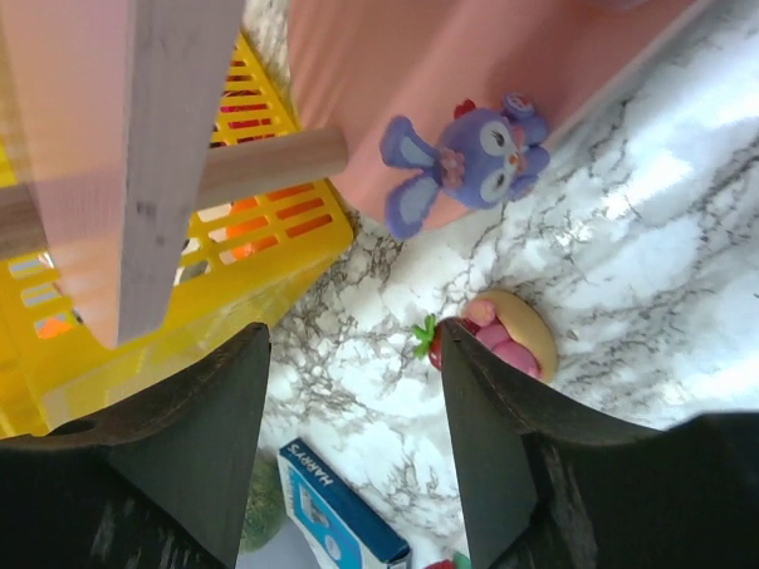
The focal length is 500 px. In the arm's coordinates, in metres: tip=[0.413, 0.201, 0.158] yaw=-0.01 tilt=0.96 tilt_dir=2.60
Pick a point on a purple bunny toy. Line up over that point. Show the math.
Purple bunny toy: pixel (471, 161)
Where the gripper would land: (594, 228)
Error right in the image ≈ -0.008 m
Error up in the image ≈ 0.042 m
Image right, in the arm's axes = (cos(yaw), sin(yaw)) = (cos(-0.01), sin(-0.01)) = (1.000, -0.010)
Image up, in the arm's axes = (-sin(yaw), cos(yaw)) = (0.010, 1.000)
Move = error right · image right + error up · image up = -0.008 · (1.000, -0.010) + 0.042 · (0.010, 1.000) = (-0.008, 0.042) m
Target = tip + move = (0.413, 0.201) + (-0.008, 0.042) = (0.405, 0.243) m
Length of the move = √((-0.008)² + 0.042²) = 0.043 m
Lined up already (within 0.02 m)? 0.043 ≥ 0.02, so no
